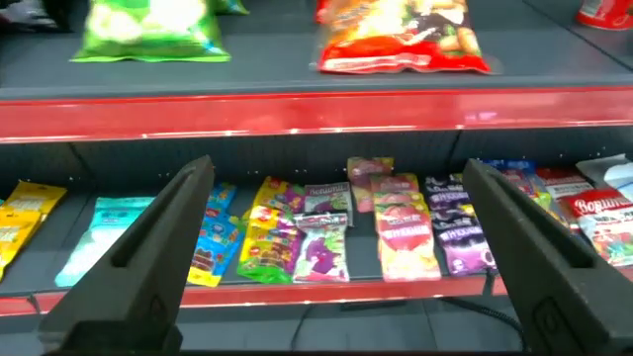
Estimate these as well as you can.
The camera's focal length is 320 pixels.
Camera distance of point <379, 100> (cm)? Reply in plain English.
Point <379, 100> sits about 31.8 cm away.
I'm wondering how far point <334, 311> is from point <279, 109>. Give it in cm. Reply in plain English.
Looks like 77.2 cm.
How far are point <301, 266> and point <459, 73> from each other (cm)? Reply in plain English.
Straight line: 43.4 cm.
Of point <123, 93> and point <181, 140>, which has the smaller depth? Reply in plain English.
Point <123, 93> is in front.
Estimate depth: point <334, 311>. Give it in cm. Reply in plain English.
94.5 cm, roughly.
Depth estimate for point <459, 73>, please. Give it in cm. Reply in plain English.
33.8 cm.
Under 100 cm from the camera, point <301, 266>? Yes or no?
yes
Checking: how far is point <279, 109> from my camera right now (cm)? Reply in plain English.
Its depth is about 31.8 cm.
